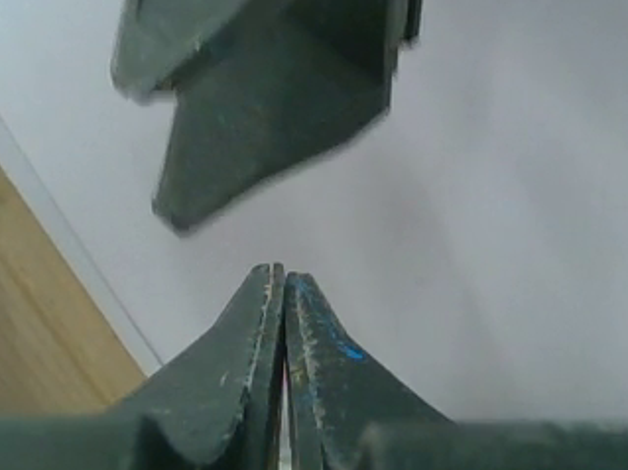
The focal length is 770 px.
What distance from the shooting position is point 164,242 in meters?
0.652

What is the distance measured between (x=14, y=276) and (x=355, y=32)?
0.438ft

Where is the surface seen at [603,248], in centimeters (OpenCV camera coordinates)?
(18.5, 0.8, 50.0)

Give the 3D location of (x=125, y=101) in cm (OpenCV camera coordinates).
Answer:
(-14.2, -10.1, 57.3)

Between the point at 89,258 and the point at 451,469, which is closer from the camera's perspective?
the point at 451,469

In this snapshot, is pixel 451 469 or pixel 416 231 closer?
pixel 451 469

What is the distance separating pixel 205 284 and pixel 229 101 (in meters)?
0.457

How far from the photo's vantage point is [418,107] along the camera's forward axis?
48.6 centimetres

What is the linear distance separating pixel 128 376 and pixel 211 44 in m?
0.152

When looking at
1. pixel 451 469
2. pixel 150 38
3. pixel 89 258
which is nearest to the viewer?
pixel 451 469

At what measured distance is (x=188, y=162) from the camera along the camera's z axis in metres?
0.210

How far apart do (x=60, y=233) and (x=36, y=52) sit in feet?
0.557

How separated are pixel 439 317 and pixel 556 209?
0.136 meters

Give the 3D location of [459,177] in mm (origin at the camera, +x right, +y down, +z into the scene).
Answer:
(95, -38, 507)

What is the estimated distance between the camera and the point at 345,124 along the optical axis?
9.04 inches

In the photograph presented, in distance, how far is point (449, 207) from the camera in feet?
1.721

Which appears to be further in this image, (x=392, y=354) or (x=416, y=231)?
(x=392, y=354)

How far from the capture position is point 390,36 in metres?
0.219

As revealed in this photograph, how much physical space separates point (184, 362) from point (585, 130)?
0.407m

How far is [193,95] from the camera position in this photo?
0.728ft

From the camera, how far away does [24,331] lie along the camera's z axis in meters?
0.267

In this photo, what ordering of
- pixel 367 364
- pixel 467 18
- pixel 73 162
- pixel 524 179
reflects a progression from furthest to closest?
pixel 73 162 → pixel 524 179 → pixel 467 18 → pixel 367 364

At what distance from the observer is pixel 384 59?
8.85 inches
